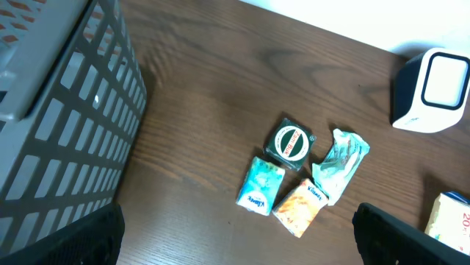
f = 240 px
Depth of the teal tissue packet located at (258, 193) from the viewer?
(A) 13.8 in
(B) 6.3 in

A

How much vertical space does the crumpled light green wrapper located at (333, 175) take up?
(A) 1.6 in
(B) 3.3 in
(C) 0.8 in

A

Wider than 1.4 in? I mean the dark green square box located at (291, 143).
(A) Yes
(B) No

A

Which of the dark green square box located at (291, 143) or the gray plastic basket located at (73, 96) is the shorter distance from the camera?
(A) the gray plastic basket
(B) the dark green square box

A

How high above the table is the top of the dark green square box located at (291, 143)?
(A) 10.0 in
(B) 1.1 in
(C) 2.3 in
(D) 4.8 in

B

